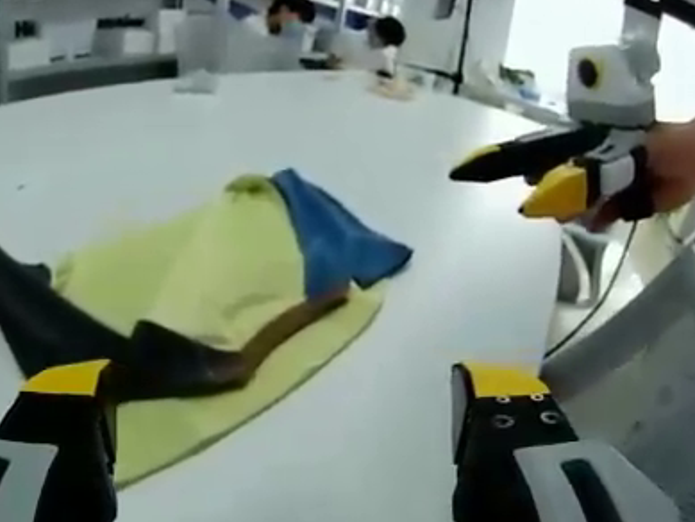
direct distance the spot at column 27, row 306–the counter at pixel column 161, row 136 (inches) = 18.7
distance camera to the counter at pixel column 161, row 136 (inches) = 23.1
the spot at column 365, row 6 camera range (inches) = 135.6
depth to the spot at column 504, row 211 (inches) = 23.2
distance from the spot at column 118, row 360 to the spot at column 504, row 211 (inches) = 22.6
